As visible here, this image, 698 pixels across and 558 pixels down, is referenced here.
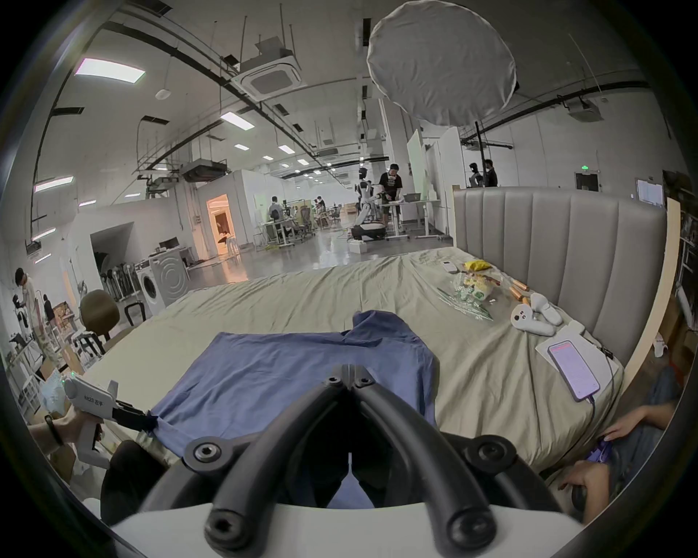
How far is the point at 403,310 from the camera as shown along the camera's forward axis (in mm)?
613

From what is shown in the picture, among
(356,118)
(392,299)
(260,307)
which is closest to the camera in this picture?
(392,299)

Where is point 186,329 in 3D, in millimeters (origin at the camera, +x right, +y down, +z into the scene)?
(-693, 215, 685)

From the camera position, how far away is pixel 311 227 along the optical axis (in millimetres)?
5941

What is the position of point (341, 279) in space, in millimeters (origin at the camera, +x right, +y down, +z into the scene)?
(-36, 1, 944)

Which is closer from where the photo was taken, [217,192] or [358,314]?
[358,314]

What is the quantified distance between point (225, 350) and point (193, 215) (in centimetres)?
699.8

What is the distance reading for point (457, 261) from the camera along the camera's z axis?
0.898 m

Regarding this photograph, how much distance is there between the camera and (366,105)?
14.810ft

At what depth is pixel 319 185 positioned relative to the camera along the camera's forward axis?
6085mm

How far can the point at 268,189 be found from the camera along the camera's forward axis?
6.116m

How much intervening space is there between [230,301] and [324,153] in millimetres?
6386

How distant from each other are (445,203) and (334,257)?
2.082 metres

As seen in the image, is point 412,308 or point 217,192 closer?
point 412,308

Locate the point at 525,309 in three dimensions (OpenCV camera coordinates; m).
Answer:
(0.460, 0.078, 0.405)

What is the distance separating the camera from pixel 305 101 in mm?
4077

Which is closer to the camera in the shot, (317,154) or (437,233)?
(437,233)

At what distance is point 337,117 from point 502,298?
6852 millimetres

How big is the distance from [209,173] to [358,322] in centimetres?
689.1

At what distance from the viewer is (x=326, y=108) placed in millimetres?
4604

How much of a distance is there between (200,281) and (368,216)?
12.461ft

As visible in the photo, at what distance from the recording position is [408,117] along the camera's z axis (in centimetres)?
426.0

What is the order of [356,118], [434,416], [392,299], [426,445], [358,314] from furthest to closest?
[356,118], [392,299], [358,314], [434,416], [426,445]
